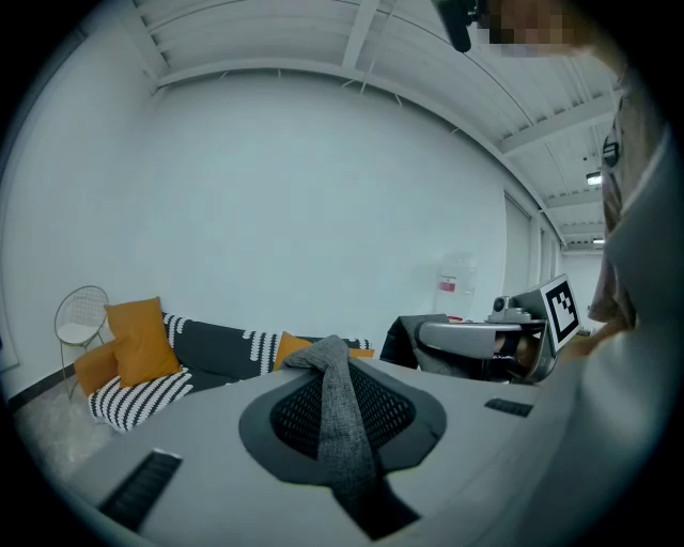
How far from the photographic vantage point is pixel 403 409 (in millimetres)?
56

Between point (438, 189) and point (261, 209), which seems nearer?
point (261, 209)

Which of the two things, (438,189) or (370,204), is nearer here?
(370,204)

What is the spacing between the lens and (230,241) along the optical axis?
0.85 m

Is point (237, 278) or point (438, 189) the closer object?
point (237, 278)

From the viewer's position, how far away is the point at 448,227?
1.17 meters

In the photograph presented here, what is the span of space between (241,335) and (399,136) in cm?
187.4

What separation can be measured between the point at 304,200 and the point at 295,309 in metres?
0.68

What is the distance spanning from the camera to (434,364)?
5.47 inches

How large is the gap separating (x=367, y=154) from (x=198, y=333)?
5.439ft

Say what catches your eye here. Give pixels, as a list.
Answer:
- grey woven strap [341, 411]

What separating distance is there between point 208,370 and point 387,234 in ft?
4.74

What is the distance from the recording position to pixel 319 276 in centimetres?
97.5

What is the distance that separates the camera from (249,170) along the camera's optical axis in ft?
2.77

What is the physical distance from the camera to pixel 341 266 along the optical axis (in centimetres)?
100.1

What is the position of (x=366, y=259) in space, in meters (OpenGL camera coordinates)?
(0.155, 0.099, -1.033)

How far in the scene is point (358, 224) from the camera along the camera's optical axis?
1011 mm

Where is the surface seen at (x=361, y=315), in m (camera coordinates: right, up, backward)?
(0.130, -0.276, -1.046)
